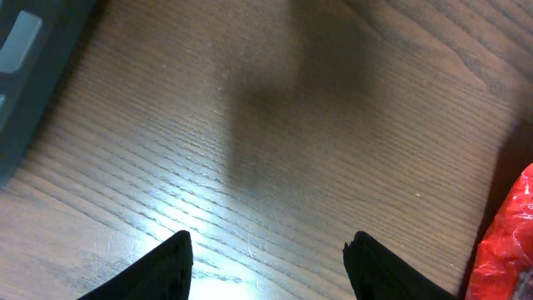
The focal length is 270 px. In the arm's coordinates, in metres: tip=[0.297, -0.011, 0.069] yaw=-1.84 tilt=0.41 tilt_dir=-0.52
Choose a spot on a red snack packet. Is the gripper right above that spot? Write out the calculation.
Red snack packet: at (500, 277)
Where the gripper would land: (253, 194)
Gap right in the picture: about 0.160 m
Gap up in the picture: about -0.052 m
Picture right, in the arm's axes = (cos(yaw), sin(yaw)) = (cos(-1.84), sin(-1.84)) = (-0.266, -0.964)
Picture up, in the arm's axes = (-sin(yaw), cos(yaw)) = (0.964, -0.266)
Move = gap right * picture right + gap up * picture up = 0.160 * (-0.266, -0.964) + (-0.052) * (0.964, -0.266) = (-0.093, -0.140) m
New position = tip + move = (0.297, -0.011) + (-0.093, -0.140) = (0.204, -0.151) m
Length of the move = sqrt((-0.093)^2 + (-0.140)^2) = 0.168 m
Lined up (within 0.02 m)? 0.168 >= 0.02, so no
